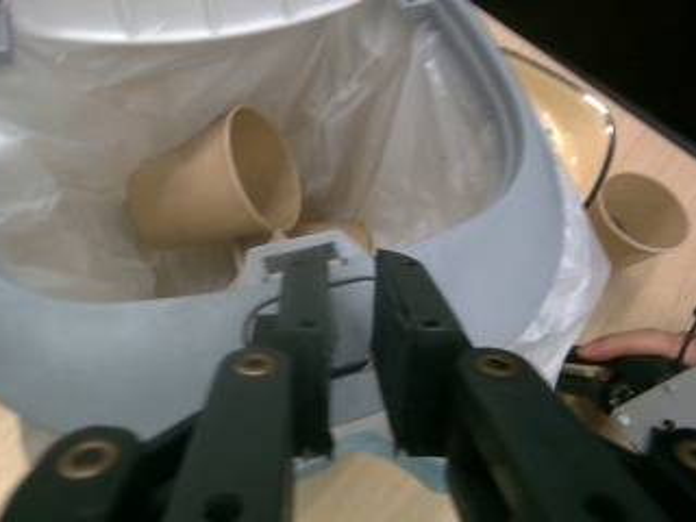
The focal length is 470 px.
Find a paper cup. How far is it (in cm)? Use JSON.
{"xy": [216, 192], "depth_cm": 24.6}
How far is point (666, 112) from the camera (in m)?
1.031
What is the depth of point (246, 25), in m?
0.206
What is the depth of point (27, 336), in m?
0.107
